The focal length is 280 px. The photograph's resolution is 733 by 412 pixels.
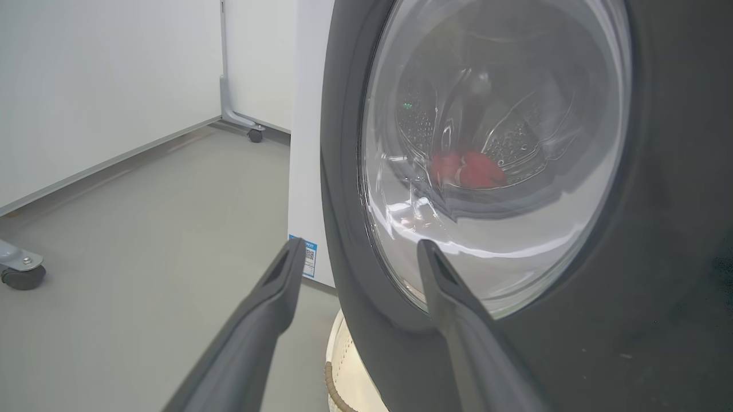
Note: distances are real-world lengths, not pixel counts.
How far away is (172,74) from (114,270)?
56.9cm

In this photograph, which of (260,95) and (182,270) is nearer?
(182,270)

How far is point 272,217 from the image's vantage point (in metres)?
0.78

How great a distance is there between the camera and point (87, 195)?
68.1 centimetres

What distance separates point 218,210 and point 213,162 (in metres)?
0.26

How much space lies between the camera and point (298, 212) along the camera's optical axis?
20.63 inches

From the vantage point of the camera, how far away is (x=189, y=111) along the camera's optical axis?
901mm

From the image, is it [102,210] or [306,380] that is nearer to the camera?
[306,380]

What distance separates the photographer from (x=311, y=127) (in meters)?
0.43

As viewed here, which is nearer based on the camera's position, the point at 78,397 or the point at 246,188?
the point at 78,397

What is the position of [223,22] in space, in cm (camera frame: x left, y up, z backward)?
(43.8, 54.7, -84.6)

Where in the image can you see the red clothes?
(467, 171)

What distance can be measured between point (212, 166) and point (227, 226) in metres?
0.30

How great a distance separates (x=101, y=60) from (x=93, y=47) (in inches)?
1.31

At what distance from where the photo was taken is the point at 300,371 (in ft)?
1.58

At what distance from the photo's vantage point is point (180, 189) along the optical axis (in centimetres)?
78.0

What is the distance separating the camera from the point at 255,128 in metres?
1.03

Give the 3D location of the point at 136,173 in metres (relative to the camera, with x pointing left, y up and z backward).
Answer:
(0.664, 0.079, -0.801)
